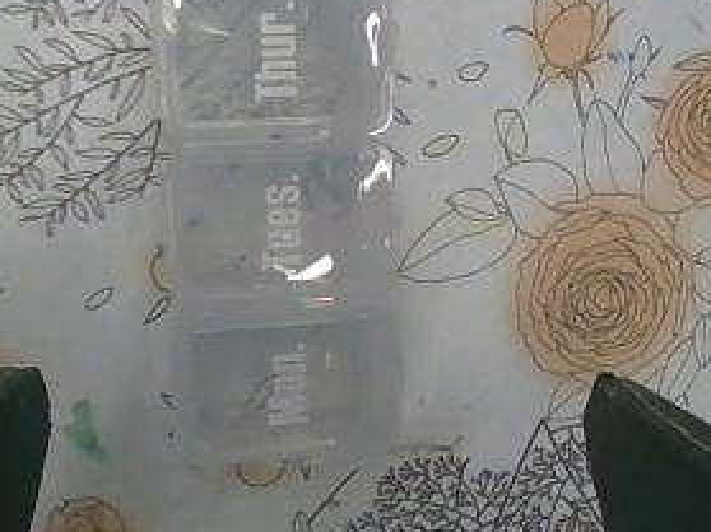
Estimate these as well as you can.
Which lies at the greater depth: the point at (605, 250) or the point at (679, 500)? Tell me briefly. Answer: My answer is the point at (605, 250).
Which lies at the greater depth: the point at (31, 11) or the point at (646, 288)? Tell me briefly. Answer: My answer is the point at (646, 288).
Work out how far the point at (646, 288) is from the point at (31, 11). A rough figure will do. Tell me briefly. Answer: My estimate is 13 centimetres.
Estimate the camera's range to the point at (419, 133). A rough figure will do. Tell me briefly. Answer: Around 19 centimetres.
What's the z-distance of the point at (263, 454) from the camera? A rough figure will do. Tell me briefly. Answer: Its depth is about 20 centimetres.
